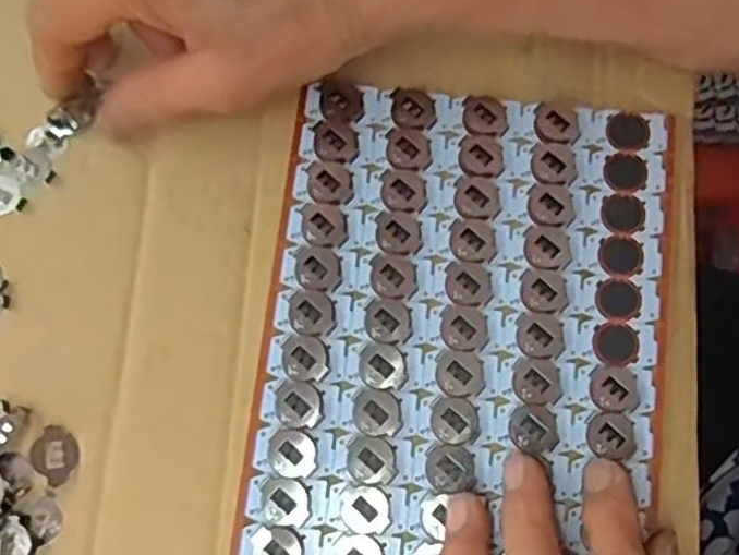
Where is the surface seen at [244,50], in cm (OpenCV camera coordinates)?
(-4.1, -7.7, 27.3)

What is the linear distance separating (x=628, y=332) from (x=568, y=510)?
7.4 cm

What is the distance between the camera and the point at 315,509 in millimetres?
278

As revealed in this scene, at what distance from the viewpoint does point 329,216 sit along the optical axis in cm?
30.7

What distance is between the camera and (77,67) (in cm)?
32.0

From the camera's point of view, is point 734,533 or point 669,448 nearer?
point 669,448

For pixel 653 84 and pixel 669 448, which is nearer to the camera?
pixel 669 448

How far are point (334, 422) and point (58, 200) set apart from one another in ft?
0.486

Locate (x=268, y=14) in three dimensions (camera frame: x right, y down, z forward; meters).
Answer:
(-0.032, -0.088, 0.268)

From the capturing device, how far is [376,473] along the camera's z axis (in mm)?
279

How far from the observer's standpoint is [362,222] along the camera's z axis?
0.308 meters

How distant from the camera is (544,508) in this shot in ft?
0.823

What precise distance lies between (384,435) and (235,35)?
15.1 cm

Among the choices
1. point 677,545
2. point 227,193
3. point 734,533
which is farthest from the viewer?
point 734,533

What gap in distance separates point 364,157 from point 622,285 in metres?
0.118

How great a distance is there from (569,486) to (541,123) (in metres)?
0.148

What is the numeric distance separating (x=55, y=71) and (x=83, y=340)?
106 millimetres

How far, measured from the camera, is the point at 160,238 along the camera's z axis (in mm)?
320

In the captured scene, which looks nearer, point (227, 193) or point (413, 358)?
point (413, 358)

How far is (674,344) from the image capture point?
0.930ft

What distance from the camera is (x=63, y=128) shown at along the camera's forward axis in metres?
0.338

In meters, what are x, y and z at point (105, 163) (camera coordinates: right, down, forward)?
(-0.107, -0.046, 0.330)

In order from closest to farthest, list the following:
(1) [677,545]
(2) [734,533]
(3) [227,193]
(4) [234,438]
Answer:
(1) [677,545] → (4) [234,438] → (3) [227,193] → (2) [734,533]
